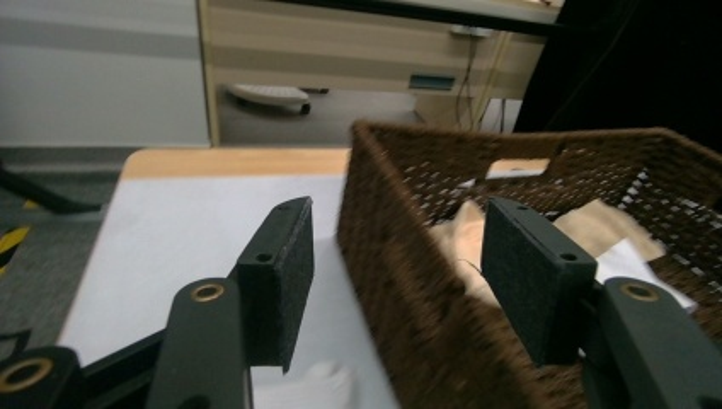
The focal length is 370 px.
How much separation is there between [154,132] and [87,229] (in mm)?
454

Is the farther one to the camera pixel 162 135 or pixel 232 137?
pixel 232 137

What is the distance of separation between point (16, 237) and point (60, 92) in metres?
0.503

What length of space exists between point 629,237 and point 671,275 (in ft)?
0.190

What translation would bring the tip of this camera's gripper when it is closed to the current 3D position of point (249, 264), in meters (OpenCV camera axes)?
(-0.031, 0.004, -0.044)

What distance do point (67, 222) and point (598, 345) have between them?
1392 mm

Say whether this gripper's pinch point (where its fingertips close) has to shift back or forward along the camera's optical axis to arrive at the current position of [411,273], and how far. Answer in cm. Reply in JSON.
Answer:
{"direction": "forward", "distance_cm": 9.9}

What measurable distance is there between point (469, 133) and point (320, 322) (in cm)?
20.9

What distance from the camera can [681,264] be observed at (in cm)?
40.4

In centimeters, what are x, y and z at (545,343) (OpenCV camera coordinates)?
(3.7, 2.8, 7.4)

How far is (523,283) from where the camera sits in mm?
82

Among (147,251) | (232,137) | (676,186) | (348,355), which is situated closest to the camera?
(348,355)

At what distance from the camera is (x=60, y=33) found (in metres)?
1.125

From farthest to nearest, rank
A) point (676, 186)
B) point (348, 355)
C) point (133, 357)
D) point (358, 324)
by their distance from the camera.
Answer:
point (676, 186) → point (358, 324) → point (348, 355) → point (133, 357)

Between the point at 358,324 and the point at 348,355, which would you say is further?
the point at 358,324

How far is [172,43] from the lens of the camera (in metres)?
1.217

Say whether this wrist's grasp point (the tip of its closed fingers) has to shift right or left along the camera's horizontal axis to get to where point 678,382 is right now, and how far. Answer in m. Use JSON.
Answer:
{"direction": "right", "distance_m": 0.031}

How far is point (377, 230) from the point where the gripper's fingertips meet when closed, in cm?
14.2

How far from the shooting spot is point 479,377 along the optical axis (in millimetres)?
162

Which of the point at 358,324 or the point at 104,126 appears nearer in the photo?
the point at 358,324

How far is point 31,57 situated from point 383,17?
1159 mm

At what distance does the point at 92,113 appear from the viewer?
128.3 centimetres

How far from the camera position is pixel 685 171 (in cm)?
39.8

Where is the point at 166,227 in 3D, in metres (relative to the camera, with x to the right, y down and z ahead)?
(-0.177, 0.021, 0.334)

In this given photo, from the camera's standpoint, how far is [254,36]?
1302 millimetres

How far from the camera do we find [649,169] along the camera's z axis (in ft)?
1.417

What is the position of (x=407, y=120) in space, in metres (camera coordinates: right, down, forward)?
(0.273, -0.498, 2.179)
